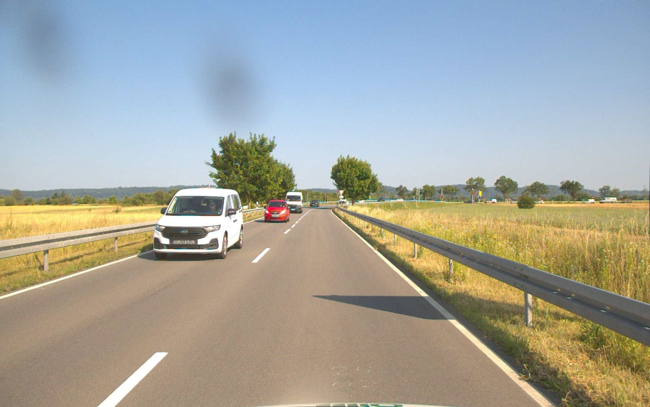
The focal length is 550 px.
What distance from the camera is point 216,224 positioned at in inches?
574

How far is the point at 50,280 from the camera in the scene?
1041cm

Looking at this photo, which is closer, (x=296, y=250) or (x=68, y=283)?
(x=68, y=283)

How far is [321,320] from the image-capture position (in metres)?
7.08

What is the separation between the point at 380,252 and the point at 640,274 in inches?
372

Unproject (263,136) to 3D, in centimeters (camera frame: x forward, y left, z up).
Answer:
(7077, 868, 787)

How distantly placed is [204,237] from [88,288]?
5.07 metres

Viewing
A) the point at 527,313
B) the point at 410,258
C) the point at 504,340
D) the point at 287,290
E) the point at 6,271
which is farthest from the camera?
the point at 410,258

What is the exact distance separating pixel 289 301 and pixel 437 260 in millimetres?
6969

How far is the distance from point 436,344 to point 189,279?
6073 millimetres

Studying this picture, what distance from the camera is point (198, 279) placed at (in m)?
10.7

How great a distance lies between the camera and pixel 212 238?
47.7 feet

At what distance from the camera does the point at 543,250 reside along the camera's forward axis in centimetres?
1274

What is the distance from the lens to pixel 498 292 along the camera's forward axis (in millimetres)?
9194

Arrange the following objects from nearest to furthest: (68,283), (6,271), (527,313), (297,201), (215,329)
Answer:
(215,329)
(527,313)
(68,283)
(6,271)
(297,201)

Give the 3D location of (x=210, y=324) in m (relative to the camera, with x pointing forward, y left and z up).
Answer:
(6.78, 1.49, -1.46)

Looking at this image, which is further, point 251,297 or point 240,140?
point 240,140

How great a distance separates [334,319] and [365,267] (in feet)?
18.1

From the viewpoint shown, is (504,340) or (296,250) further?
(296,250)

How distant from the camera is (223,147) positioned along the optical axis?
2678 inches

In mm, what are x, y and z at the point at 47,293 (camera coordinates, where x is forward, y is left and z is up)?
(9031, 4676, -1461)

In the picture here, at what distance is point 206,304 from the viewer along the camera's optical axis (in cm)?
815

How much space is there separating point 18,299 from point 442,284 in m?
7.01
